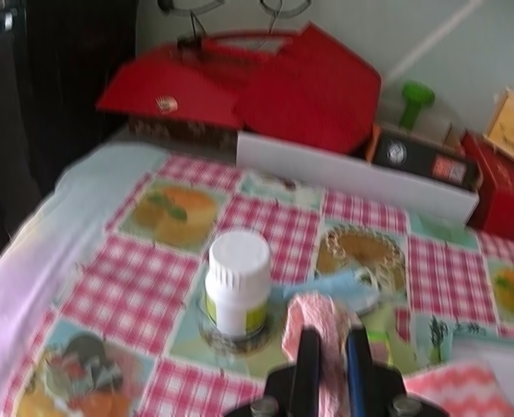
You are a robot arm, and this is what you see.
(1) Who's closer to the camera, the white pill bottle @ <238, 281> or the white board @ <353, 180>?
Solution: white pill bottle
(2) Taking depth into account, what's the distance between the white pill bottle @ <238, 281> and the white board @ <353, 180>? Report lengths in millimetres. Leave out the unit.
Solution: 329
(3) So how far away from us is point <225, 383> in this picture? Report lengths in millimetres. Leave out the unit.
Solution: 292
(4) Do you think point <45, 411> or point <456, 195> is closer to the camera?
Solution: point <45, 411>
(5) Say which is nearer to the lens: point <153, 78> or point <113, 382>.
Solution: point <113, 382>
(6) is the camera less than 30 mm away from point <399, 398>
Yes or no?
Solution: no
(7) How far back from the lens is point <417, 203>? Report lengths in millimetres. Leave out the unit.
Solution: 523
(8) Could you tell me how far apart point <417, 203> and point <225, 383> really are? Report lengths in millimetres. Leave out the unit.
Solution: 404
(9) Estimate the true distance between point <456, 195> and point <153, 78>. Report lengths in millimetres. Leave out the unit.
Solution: 586
